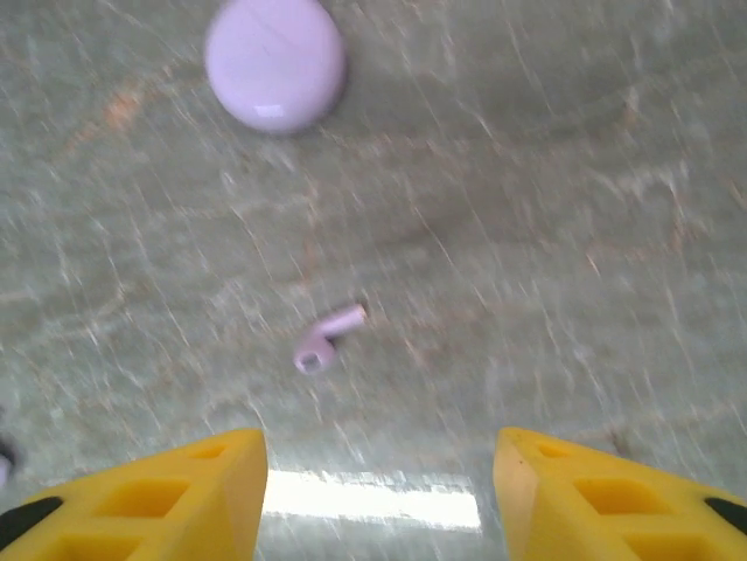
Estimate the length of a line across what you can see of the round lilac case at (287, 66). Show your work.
Physical size ≈ 4.9 cm
Edges: (206, 66), (344, 66)
Size in the image = 344 - 206 = 138 px
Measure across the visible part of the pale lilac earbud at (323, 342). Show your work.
Physical size ≈ 3.1 cm
Edges: (300, 371), (352, 306)
Size in the image = sqrt((352 - 300)^2 + (371 - 306)^2) = 83 px
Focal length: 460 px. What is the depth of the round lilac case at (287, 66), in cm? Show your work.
Depth = focal length * physical size / size in the image = 460 * 4.9 / 138 = 16.3 cm
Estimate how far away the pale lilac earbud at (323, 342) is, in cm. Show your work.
Depth = focal length * physical size / size in the image = 460 * 3.1 / 83 = 17.2 cm
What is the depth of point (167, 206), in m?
0.183
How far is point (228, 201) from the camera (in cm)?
18.0
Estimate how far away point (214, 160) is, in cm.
18.0
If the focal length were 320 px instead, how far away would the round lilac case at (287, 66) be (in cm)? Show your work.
Depth = focal length * physical size / size in the image = 320 * 4.9 / 138 = 11.4 cm
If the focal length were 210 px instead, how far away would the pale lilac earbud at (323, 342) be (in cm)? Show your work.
Depth = focal length * physical size / size in the image = 210 * 3.1 / 83 = 7.8 cm
